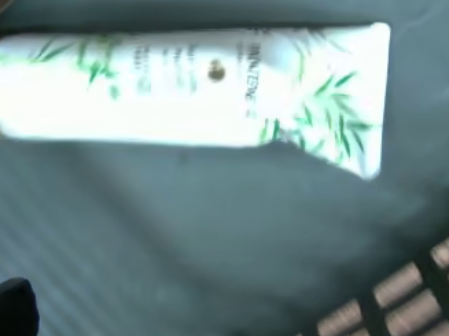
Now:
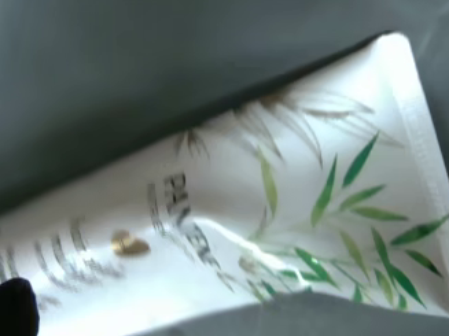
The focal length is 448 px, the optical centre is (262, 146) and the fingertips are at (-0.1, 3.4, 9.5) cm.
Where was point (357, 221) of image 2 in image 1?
[335, 106]
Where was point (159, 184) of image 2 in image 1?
[245, 44]
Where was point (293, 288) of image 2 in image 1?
[291, 127]
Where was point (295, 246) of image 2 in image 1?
[304, 103]
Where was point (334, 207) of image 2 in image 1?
[326, 94]
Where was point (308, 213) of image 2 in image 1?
[314, 90]
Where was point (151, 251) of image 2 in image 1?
[224, 79]
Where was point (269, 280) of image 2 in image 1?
[282, 118]
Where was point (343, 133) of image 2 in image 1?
[344, 61]
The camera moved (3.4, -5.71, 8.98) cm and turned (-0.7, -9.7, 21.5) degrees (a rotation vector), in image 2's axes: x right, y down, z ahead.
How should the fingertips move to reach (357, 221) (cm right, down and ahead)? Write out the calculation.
Same point in image 1: (335, 106)
Lens distortion: small
Corrected for the turn = (335, 106) rotated by (0.7, 9.7, -21.5) degrees = (392, 59)
Parallax in y = 59 - 221 = -162 px
Pixels from centre = 59 - 146 = -87 px
Depth = (focal length · move down - pixels from centre · move ahead) / parallax = (448 · (-5.71) - (-87) · 8.98) / (-162) = (-2558.08 - (-781.26)) / (-162) = -1776.82 / (-162) = 11.0 cm
Right of the camera = (x - centre x) · depth / focal length = (357 - 262) · 11.0 / 448 = 2.3 cm
Down from the camera = (y - centre y) · depth / focal length = (221 - 146) · 11.0 / 448 = 1.8 cm
From the fingertips = (right, down, depth) - fingertips = (2.3, 1.8, 11.0) - (-0.1, 3.4, 9.5) = (2.4, -1.6, 1.5) cm
Would closing now pinch that exact spot? no
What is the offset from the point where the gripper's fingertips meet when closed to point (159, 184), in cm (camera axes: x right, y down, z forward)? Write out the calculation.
Same point in image 1: (245, 44)
Lens distortion: small
Corrected for the turn = (245, 44) rotated by (0.7, 9.7, -21.5) degrees = (282, 38)
Parallax in y = 38 - 184 = -146 px
Pixels from centre = 38 - 146 = -108 px
Depth = (focal length · move down - pixels from centre · move ahead) / parallax = (448 · (-5.71) - (-108) · 8.98) / (-146) = (-2558.08 - (-969.84)) / (-146) = -1588.24 / (-146) = 10.9 cm
Right of the camera = (x - centre x) · depth / focal length = (159 - 262) · 10.9 / 448 = -2.5 cm
Down from the camera = (y - centre y) · depth / focal length = (184 - 146) · 10.9 / 448 = 0.9 cm
From the fingertips = (right, down, depth) - fingertips = (-2.5, 0.9, 10.9) - (-0.1, 3.4, 9.5) = (-2.4, -2.5, 1.4) cm
Would closing now pinch that exact spot? no
